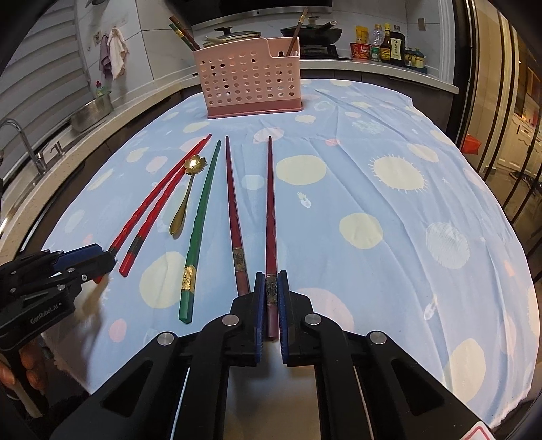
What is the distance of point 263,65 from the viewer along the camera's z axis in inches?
10.65

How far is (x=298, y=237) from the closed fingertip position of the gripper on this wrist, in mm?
41

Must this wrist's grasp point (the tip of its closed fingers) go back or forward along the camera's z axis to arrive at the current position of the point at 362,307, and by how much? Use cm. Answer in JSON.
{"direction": "back", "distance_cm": 1.9}

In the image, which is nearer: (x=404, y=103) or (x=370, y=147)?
(x=370, y=147)

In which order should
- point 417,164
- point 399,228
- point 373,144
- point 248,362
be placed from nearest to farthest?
1. point 248,362
2. point 399,228
3. point 417,164
4. point 373,144

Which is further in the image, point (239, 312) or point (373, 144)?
point (373, 144)

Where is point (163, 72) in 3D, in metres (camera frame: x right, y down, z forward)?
(-0.559, -0.800, 0.752)

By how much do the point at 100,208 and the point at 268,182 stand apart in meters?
0.229

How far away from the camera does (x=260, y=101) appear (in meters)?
0.325

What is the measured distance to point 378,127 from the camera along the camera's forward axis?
267 millimetres

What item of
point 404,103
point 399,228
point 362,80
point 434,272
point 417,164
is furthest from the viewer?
point 362,80

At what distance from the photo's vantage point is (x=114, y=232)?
178 millimetres

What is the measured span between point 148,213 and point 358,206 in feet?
0.655

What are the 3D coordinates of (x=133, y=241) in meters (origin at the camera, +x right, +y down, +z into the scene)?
(-0.126, 0.012, 0.161)

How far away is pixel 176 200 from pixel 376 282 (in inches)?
7.53

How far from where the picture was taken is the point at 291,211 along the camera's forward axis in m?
0.168

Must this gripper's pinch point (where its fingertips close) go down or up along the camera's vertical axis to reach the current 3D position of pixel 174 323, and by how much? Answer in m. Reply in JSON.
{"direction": "down", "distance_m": 0.025}

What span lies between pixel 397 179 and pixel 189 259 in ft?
0.667

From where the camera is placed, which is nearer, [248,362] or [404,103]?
[248,362]

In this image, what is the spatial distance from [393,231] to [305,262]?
0.074 m

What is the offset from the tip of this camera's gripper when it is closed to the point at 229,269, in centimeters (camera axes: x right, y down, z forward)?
(-3.0, -0.8, 0.9)

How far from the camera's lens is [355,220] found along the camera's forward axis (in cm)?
15.4

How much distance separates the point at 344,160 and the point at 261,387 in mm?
216

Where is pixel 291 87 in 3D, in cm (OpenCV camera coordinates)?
(3.4, -24.5, 30.6)

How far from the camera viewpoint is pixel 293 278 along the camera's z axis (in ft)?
0.425

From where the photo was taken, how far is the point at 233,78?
292 mm

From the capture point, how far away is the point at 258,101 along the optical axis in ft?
1.062
